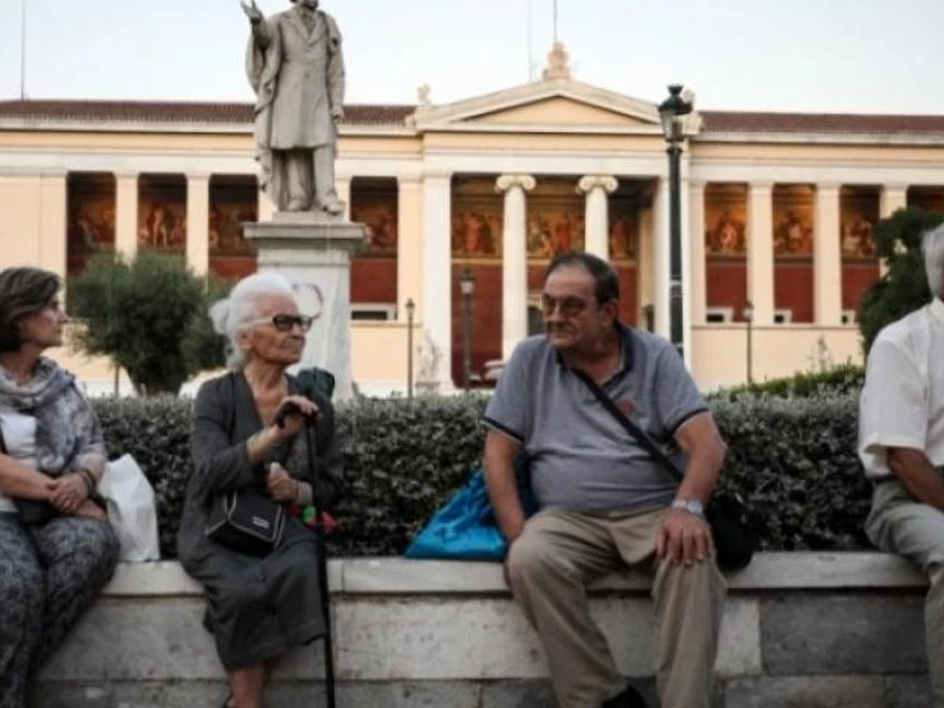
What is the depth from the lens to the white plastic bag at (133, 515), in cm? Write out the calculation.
Edges: (116, 458), (148, 561)
Real size across the line of sight ≈ 34.7 cm
Apparent size = √((148 − 116)² + (561 − 458)²) = 108 px
Focal length ≈ 1390 px
Depth = focal length × real size / apparent size = 1390 × 34.7 / 108 = 446.6 cm
